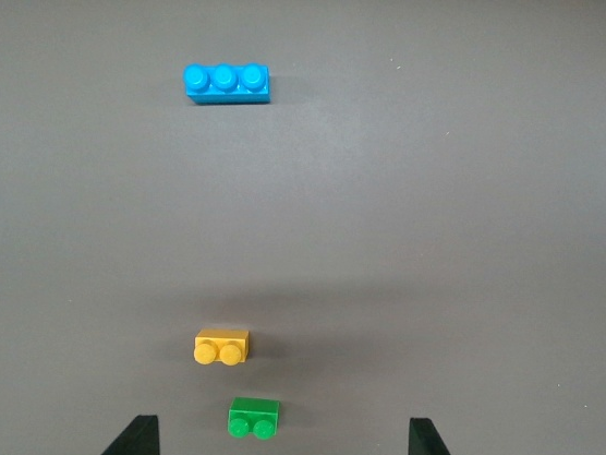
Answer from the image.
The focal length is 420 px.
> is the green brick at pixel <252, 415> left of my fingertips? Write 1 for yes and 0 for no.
1
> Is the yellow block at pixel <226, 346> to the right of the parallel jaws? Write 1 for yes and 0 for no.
0
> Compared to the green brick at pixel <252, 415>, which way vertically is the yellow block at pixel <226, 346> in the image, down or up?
up
